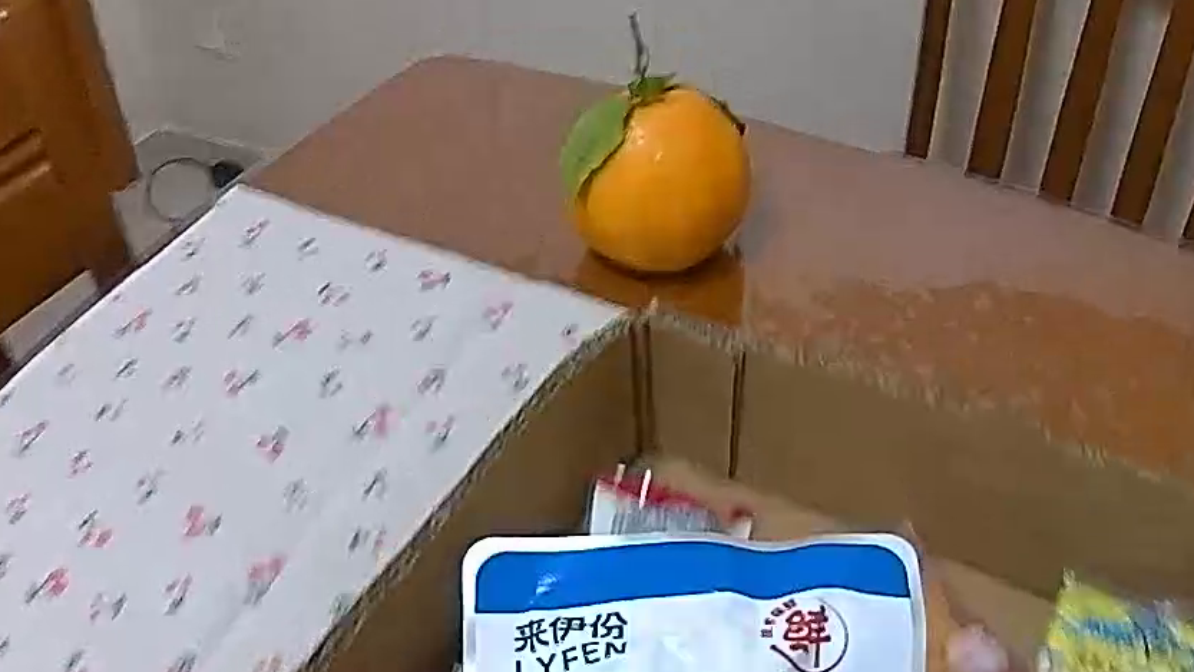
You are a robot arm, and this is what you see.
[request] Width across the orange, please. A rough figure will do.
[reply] 8cm
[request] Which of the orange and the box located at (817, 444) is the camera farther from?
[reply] the orange
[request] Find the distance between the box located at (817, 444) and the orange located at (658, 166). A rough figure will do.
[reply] 15cm
